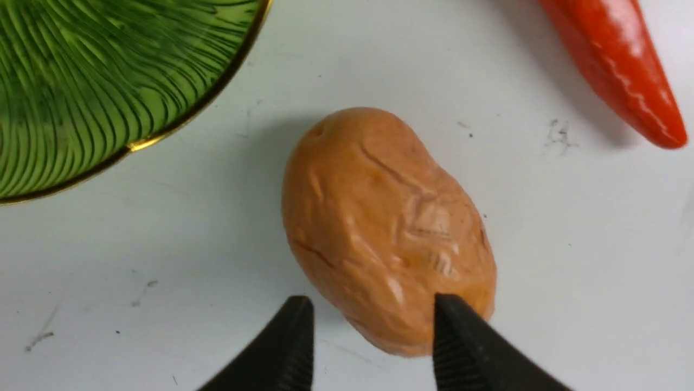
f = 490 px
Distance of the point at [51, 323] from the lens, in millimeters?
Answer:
about 226 millimeters
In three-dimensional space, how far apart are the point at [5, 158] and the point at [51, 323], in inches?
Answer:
about 3.1 inches
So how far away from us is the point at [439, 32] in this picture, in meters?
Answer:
about 0.210 meters
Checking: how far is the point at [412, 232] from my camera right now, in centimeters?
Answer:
about 16.9 centimeters
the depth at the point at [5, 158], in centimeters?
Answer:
about 19.6 centimeters
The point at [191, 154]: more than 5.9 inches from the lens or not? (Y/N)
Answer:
Y
